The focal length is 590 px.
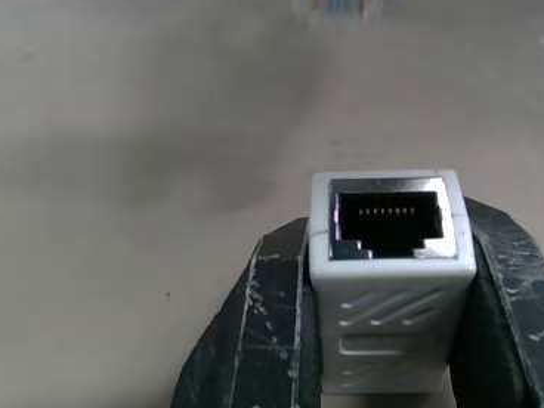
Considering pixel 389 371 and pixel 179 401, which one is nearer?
pixel 179 401

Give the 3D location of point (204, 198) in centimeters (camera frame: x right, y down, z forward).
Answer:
(-1.4, -0.1, 12.2)

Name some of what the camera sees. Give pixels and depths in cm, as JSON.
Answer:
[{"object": "white coupler", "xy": [385, 274], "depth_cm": 7.2}]

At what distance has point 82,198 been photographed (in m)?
0.125

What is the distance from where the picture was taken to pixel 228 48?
0.517 ft

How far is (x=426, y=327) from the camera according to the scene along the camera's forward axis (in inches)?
3.08

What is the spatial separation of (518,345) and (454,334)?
0.060 ft

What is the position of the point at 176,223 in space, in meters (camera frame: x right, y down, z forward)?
(-0.019, 0.004, 0.118)

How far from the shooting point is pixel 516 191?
11.8cm

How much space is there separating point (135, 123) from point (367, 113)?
55mm

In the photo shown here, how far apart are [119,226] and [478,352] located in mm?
75

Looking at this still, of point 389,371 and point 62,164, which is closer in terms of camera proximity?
point 389,371

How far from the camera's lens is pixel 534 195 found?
116mm

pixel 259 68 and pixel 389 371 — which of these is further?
pixel 259 68

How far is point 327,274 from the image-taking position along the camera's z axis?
73 mm

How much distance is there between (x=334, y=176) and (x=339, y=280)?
0.058ft

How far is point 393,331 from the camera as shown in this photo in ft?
0.261

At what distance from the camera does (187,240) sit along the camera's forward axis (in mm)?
115
